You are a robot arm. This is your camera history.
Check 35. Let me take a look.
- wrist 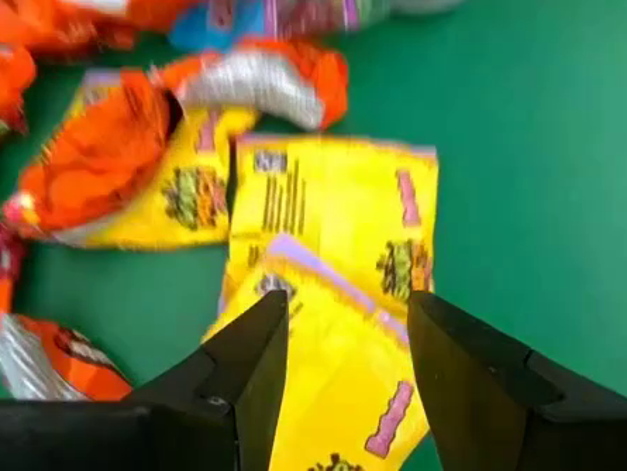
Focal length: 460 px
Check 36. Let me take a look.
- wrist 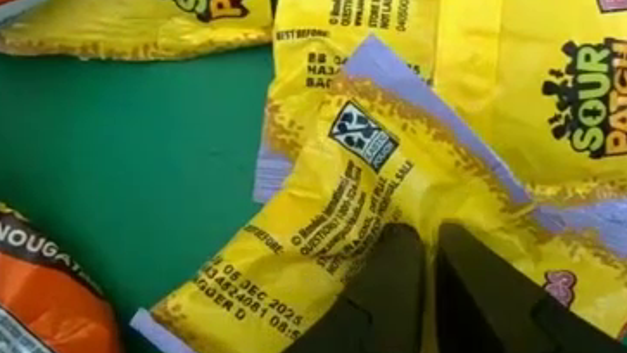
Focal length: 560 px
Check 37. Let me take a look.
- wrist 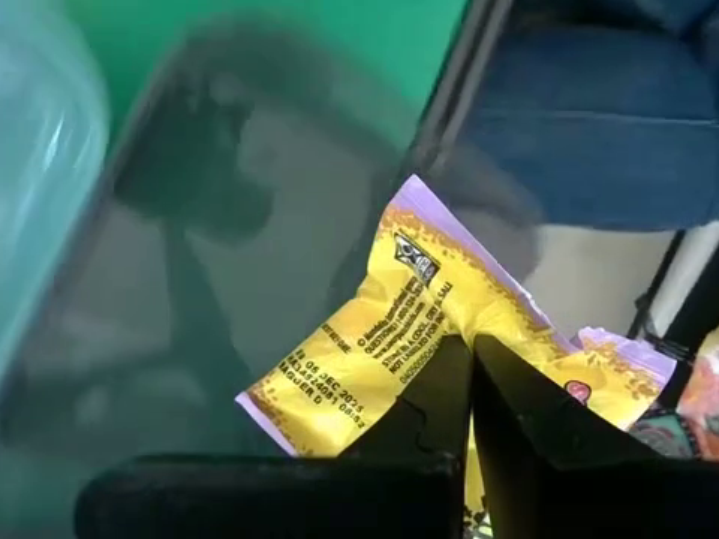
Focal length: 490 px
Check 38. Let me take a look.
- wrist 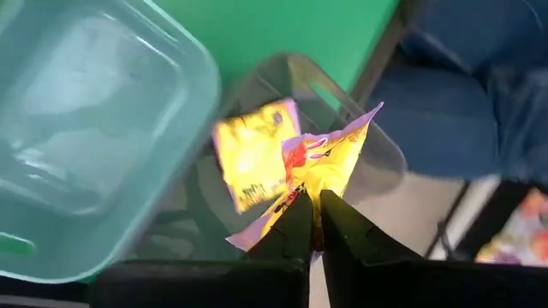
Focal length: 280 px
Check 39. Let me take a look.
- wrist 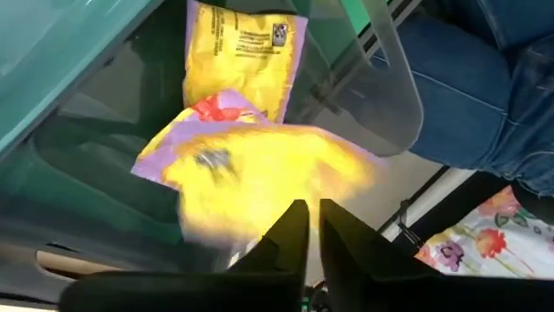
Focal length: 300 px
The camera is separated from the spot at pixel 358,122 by 198 mm.
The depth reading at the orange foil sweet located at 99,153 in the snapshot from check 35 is 148 mm.
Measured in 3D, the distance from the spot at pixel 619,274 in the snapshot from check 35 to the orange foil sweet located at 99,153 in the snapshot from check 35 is 197 mm.
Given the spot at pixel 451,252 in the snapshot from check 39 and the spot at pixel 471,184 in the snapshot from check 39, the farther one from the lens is the spot at pixel 471,184 in the snapshot from check 39.
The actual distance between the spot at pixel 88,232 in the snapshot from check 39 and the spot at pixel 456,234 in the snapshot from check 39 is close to 1821 mm.
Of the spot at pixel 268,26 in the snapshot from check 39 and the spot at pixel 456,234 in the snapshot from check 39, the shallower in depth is the spot at pixel 268,26 in the snapshot from check 39.
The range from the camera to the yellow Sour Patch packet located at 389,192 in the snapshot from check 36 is 103 mm.
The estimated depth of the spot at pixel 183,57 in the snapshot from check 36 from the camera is 115 mm.
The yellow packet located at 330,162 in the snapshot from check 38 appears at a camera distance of 116 mm.
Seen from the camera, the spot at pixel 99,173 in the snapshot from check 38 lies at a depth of 198 mm.
